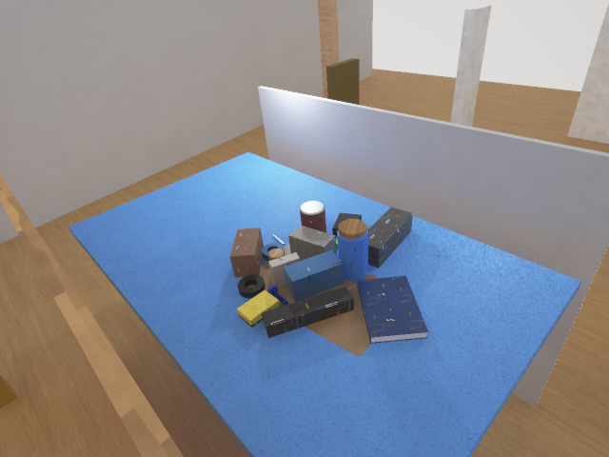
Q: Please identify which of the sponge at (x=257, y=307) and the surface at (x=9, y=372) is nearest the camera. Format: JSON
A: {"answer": "sponge at (x=257, y=307)"}
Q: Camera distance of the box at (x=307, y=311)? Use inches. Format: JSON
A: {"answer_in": 33.7}
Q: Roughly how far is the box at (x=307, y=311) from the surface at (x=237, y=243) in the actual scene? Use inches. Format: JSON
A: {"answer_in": 12.0}
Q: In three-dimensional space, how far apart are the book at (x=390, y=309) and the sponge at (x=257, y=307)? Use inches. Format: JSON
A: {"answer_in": 12.2}
